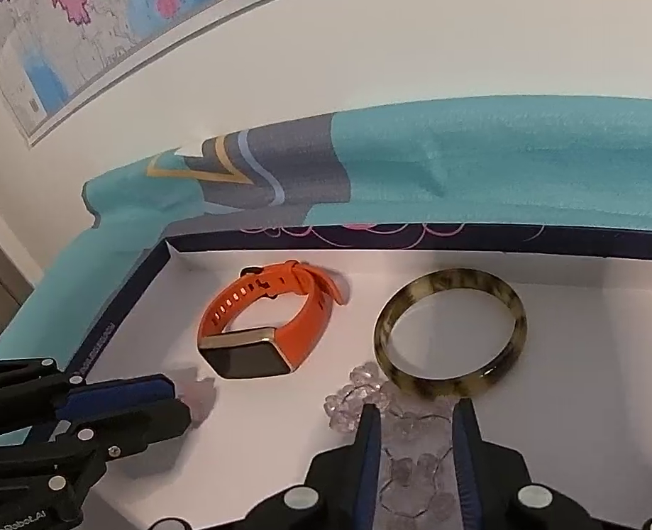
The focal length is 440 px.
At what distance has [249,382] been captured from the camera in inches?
7.69

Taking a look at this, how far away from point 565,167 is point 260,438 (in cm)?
20.4

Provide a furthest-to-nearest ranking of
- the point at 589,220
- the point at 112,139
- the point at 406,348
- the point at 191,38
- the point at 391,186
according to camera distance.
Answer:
the point at 112,139, the point at 191,38, the point at 391,186, the point at 589,220, the point at 406,348

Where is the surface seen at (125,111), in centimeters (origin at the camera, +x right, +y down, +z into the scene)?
(-22.0, -16.6, 41.3)

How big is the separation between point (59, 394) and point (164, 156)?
29.1 cm

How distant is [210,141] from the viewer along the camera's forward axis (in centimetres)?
36.3

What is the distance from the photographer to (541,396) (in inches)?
5.19

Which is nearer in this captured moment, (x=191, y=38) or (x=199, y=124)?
(x=191, y=38)

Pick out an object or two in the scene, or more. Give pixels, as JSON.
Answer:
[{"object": "bead bracelet", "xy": [404, 443]}]

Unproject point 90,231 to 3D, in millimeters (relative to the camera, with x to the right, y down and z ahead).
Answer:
(-308, -49, 505)

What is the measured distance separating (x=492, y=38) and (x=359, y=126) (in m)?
0.10

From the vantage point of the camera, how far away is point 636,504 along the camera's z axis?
0.09 metres

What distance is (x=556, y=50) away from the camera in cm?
18.7

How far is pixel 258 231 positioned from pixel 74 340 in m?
0.20

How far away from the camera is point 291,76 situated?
0.29 meters

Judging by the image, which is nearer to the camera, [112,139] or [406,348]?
[406,348]

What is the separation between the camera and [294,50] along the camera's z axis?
274 mm

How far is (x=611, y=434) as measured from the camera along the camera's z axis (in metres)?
0.11
